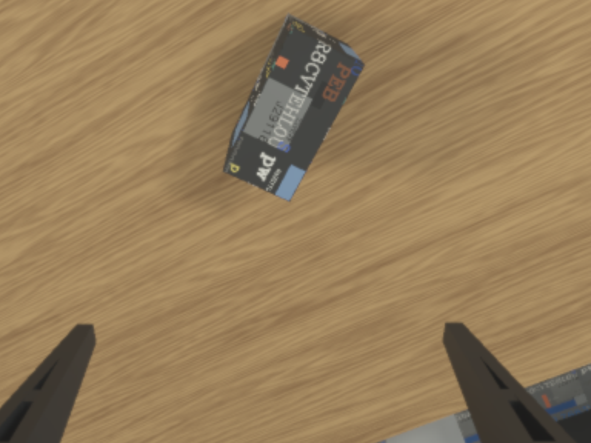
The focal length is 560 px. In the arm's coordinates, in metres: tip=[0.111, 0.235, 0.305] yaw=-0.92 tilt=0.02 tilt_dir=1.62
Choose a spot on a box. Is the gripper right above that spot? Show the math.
Box: pixel (291, 108)
Spot straight below the gripper: (271, 95)
Gap right in the picture ≈ 0.013 m
Gap up in the picture ≈ -0.008 m
Picture right, in the arm's axes = (cos(yaw), sin(yaw)) = (cos(-0.92), sin(-0.92)) = (0.606, -0.796)
Picture up, in the arm's axes = (-sin(yaw), cos(yaw)) = (0.796, 0.606)
Move = gap right * picture right + gap up * picture up = 0.013 * (0.606, -0.796) + (-0.008) * (0.796, 0.606) = (0.002, -0.015) m
New position = tip + move = (0.111, 0.235) + (0.002, -0.015) = (0.113, 0.220) m
Distance to move = sqrt(0.002^2 + (-0.015)^2) = 0.015 m
Lined up (within 0.02 m)? 0.015 < 0.02, so yes
